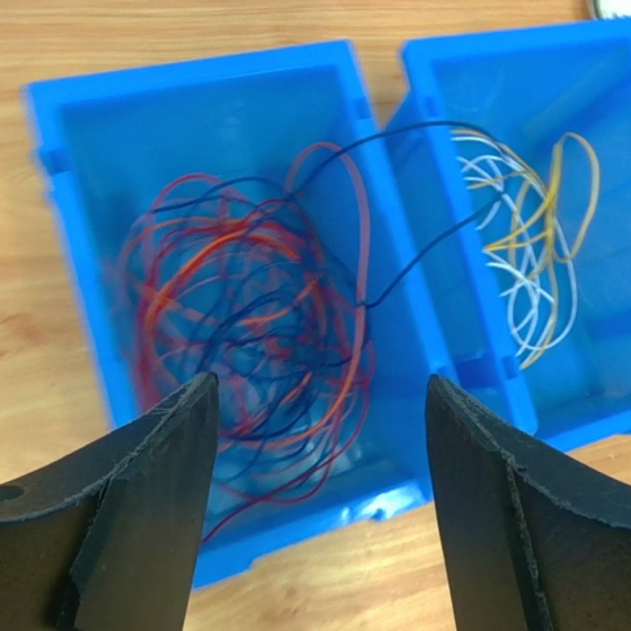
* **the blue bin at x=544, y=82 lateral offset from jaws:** Right 13.4 centimeters.
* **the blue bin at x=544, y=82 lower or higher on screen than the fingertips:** Higher.
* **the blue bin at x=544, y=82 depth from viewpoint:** 34.9 centimeters.
